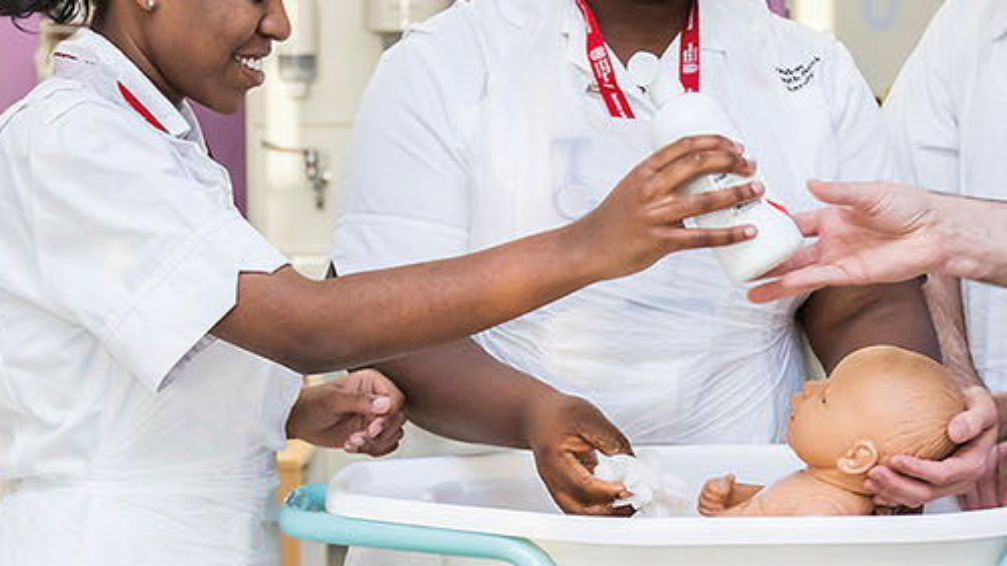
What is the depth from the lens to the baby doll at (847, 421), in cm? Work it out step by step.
Edge pixels: (737, 517), (909, 349)
Physical span across the view ~ 19.0 cm
Span in the image = sqrt((909 - 737)**2 + (517 - 349)**2) = 240 px
Focal length ~ 1950 px
Depth = focal length * physical span / span in the image = 1950 * 19.0 / 240 = 154.4 cm
